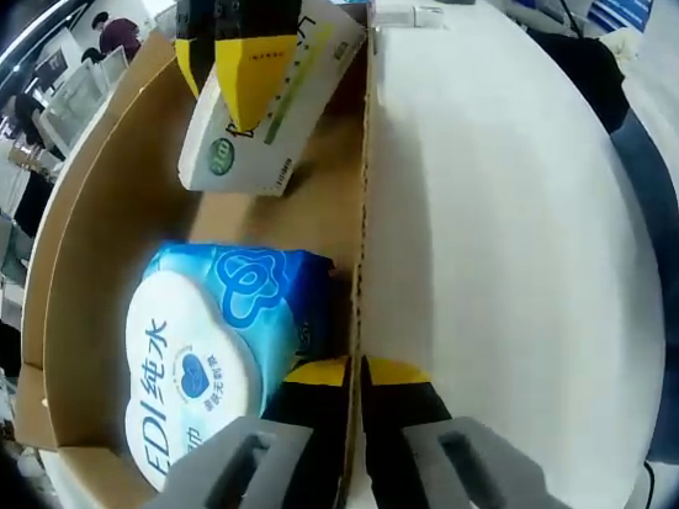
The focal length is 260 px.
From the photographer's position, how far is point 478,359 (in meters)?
0.12

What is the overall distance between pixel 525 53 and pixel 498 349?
369 millimetres

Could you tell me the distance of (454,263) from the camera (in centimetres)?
13.5

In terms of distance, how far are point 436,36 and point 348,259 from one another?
1.033ft

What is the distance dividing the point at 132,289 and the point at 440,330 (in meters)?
0.19

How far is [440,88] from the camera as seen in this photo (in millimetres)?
186

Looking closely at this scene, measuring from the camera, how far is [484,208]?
0.14 meters

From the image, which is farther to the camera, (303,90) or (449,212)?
(449,212)

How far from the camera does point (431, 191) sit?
0.500ft

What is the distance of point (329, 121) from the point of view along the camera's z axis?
0.600 feet

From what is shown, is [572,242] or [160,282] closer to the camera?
[160,282]

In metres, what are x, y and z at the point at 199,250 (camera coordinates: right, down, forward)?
(-0.064, -0.001, 0.106)

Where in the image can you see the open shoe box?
(365, 178)

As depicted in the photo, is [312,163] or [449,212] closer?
[449,212]

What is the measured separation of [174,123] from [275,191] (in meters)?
0.11

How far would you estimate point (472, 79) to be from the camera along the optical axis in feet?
0.61

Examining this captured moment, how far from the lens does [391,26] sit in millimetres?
244

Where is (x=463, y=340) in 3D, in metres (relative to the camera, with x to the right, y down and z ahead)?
(0.065, 0.046, 0.120)
